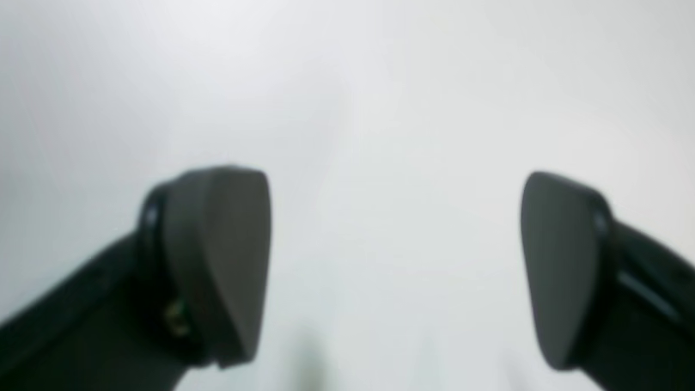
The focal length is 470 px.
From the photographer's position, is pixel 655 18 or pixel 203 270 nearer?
pixel 203 270

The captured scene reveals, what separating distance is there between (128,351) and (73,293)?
11 mm

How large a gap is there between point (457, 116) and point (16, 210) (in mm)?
153

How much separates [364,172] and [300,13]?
0.06 meters

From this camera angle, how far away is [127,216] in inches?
6.45

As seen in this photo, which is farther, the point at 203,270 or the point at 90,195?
the point at 90,195

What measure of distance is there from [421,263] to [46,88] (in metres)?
0.14

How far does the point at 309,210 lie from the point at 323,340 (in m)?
0.05

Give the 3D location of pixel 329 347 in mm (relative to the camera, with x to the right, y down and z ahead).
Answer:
(-6, 54, 164)

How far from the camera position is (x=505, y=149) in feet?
0.59

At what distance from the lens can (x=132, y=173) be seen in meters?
0.17

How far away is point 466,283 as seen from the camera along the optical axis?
0.17m

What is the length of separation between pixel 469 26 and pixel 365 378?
0.14 metres

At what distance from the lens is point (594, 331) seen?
0.07 meters

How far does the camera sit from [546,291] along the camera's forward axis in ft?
0.28

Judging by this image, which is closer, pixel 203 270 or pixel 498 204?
pixel 203 270

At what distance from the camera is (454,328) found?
0.17 meters

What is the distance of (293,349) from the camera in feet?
0.53

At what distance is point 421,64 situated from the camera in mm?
183

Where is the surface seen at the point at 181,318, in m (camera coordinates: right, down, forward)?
(-0.026, 0.020, 0.077)

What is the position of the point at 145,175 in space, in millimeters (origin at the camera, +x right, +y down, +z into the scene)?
(-67, -6, 167)
